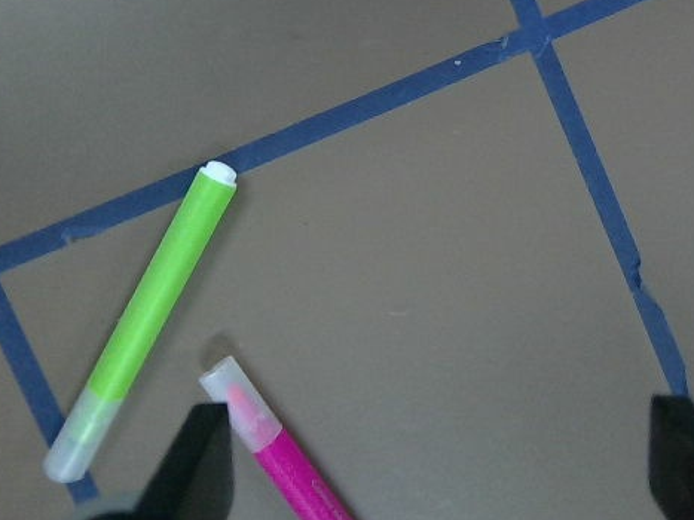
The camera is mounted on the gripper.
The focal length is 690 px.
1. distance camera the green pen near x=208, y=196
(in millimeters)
262 mm
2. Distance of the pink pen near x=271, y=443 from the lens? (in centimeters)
26.8 cm
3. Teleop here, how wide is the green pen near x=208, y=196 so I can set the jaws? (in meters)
0.014 m
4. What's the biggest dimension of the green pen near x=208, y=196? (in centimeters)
13.4 cm
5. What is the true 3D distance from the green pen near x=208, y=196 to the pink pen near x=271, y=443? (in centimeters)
9.9 cm
